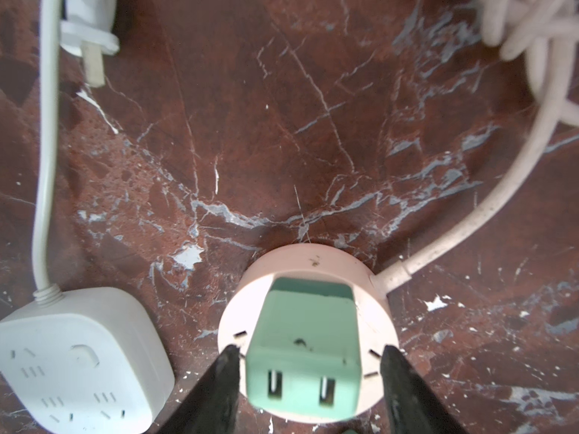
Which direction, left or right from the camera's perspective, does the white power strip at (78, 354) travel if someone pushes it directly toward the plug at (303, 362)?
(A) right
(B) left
(A) right
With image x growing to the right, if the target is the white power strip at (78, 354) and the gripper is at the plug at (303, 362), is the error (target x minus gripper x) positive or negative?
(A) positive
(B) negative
(B) negative
